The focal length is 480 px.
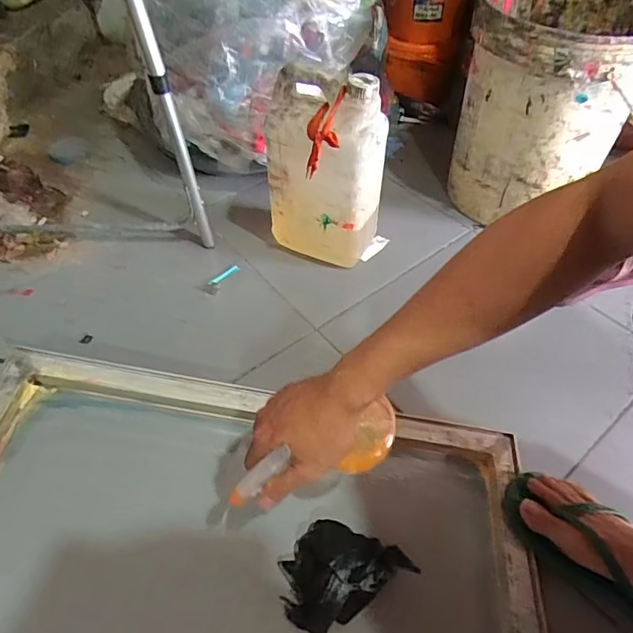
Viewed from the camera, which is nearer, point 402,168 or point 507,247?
point 507,247

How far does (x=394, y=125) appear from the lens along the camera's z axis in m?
1.236

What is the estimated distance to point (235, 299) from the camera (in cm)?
84.6

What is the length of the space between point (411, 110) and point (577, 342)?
2.448 ft

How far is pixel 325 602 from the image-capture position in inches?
20.07

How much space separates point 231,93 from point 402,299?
46.8cm

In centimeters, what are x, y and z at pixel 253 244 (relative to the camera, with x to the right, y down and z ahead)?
(-12.2, -14.3, 93.8)

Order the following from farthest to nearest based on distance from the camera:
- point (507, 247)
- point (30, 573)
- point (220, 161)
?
point (220, 161), point (30, 573), point (507, 247)

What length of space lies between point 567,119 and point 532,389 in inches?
17.97

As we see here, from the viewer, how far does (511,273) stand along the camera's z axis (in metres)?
0.364

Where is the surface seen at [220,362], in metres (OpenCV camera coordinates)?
(-0.149, 0.070, 0.757)

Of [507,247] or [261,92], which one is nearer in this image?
[507,247]

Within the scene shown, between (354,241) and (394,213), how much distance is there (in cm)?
21.5

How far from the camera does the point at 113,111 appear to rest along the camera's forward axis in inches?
48.33

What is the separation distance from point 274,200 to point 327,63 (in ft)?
0.867

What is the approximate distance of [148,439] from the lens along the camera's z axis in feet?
1.995

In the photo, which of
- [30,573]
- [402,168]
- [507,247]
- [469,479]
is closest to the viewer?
[507,247]

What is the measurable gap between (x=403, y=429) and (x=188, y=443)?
0.276m

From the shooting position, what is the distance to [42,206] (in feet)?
3.291

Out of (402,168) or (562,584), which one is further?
(402,168)

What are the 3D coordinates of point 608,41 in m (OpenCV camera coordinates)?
(0.419, -0.394, 0.660)

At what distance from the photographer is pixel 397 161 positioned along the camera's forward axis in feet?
3.841

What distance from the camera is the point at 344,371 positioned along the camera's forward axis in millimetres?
420
